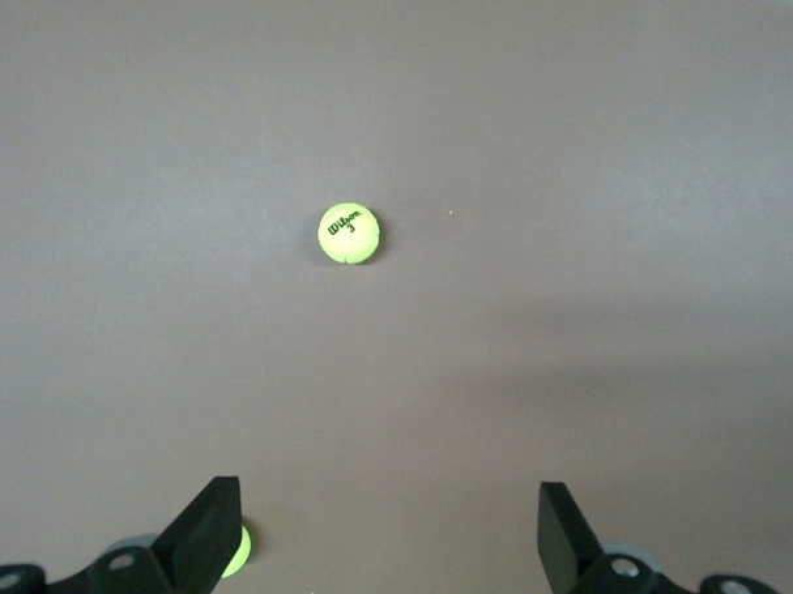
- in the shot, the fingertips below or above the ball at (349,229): Below.
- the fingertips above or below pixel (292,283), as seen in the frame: Below.
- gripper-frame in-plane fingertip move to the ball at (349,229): 70 mm left and 126 mm up.
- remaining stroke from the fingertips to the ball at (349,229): 401 mm.
